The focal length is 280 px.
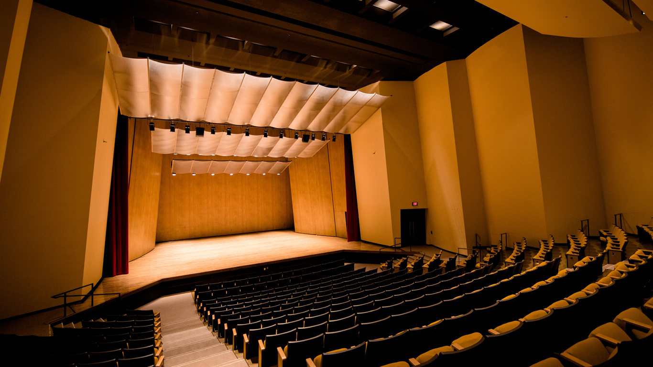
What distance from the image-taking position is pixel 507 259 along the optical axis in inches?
293

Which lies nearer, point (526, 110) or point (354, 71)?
point (526, 110)

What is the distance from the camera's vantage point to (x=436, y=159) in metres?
12.6

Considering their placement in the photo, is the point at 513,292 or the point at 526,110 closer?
the point at 513,292

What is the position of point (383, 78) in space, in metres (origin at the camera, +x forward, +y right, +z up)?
(13.50, 2.71, 5.03)

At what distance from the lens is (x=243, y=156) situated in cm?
1547

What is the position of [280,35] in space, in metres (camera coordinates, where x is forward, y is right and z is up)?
(9.95, -1.63, 5.23)

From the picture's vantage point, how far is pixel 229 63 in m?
11.7

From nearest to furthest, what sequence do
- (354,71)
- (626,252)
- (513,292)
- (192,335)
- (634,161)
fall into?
(513,292) → (192,335) → (626,252) → (634,161) → (354,71)

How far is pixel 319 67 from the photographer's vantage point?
12727 mm

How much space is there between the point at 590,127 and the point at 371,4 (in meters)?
8.92

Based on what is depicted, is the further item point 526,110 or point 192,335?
point 526,110

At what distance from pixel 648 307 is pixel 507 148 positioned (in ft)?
29.7

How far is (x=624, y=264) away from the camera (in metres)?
4.30

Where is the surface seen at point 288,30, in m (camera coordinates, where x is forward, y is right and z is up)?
(9.70, -1.31, 5.25)

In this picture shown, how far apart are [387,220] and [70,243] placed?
36.6 ft

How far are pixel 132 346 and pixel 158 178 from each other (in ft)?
44.7

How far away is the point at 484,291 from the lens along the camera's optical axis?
4.27 m

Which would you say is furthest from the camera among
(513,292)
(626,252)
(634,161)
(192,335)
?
(634,161)

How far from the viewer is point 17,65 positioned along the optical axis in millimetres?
5391

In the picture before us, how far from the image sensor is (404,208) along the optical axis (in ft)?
42.8

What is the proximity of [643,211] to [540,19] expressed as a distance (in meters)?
7.11

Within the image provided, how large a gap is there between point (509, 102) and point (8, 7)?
44.0 ft
